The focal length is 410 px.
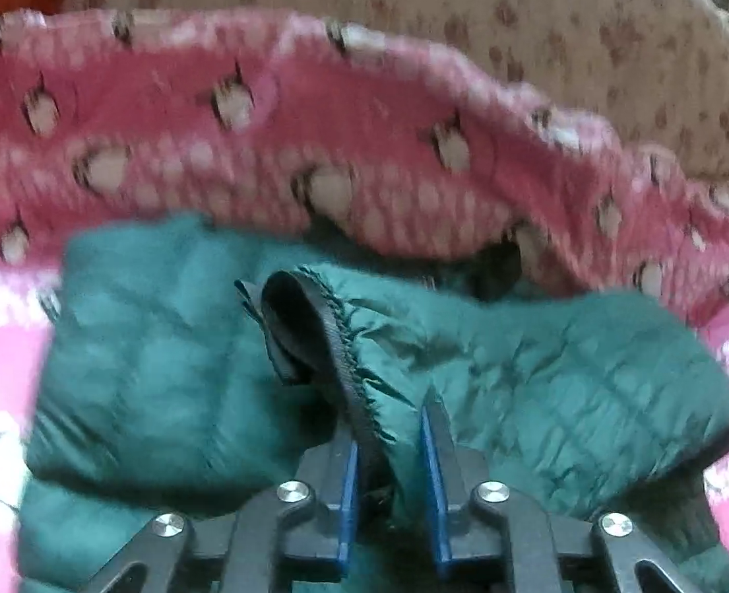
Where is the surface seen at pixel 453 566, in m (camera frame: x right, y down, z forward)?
(0.016, 0.050, 0.062)

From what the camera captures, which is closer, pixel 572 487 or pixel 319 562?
pixel 319 562

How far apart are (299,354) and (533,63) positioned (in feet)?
1.200

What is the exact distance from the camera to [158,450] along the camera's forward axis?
0.471 feet

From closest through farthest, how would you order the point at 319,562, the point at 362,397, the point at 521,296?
the point at 319,562 < the point at 362,397 < the point at 521,296

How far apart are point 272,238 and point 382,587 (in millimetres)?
255

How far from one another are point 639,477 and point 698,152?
547 mm

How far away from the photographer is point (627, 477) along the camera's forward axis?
0.374ft

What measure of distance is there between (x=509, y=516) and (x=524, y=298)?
312mm

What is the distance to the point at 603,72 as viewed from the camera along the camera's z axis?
1.131 ft

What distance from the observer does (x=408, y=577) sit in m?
0.139

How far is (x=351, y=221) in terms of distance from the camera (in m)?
0.334

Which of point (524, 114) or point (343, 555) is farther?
point (524, 114)

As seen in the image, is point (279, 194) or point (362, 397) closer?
point (362, 397)

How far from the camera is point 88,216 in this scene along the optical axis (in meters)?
0.282

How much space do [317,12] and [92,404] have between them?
338 mm

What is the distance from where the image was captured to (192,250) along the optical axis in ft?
0.756

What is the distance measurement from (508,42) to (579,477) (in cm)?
37.4

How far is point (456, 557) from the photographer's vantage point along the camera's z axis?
0.204 feet

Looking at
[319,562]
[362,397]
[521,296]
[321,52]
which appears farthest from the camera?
[521,296]

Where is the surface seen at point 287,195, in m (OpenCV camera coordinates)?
(-0.063, -0.082, 0.319)

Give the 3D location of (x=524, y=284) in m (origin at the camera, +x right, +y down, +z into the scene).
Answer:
(0.148, -0.013, 0.357)

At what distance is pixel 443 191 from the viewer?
33.9 centimetres
